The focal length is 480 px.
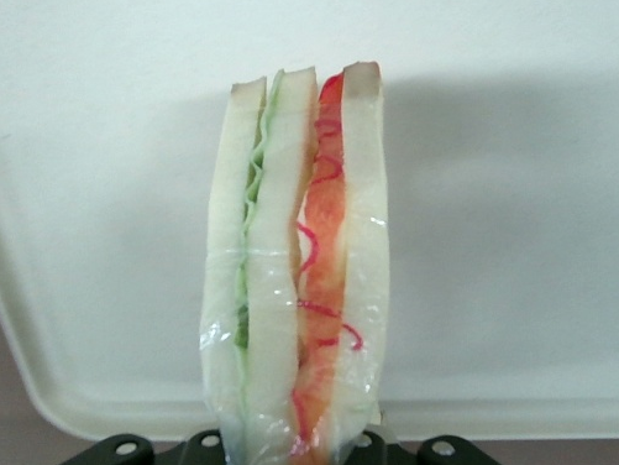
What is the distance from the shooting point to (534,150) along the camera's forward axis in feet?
0.657

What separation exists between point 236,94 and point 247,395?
8.4 cm

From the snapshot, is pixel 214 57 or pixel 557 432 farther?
pixel 557 432

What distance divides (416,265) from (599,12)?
0.125 m

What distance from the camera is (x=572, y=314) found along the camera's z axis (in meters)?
0.230

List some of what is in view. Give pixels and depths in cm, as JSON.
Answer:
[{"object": "sandwich", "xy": [303, 317], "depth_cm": 10.9}]

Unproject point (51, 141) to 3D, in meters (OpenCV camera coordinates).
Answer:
(-0.112, -0.039, 0.216)

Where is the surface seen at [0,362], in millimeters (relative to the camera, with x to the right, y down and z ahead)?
(-168, 72, 268)

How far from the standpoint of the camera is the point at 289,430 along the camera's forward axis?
10.1 cm

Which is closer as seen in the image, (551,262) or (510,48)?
(510,48)

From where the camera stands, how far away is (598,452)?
264 mm

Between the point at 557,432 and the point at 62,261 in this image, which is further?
the point at 557,432

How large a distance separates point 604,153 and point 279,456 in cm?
18.4

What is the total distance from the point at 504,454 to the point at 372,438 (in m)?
0.201

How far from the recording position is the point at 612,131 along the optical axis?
19.5cm

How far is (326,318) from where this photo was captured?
10.9 centimetres

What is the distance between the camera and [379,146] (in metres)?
0.124

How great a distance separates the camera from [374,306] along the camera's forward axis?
0.369 ft
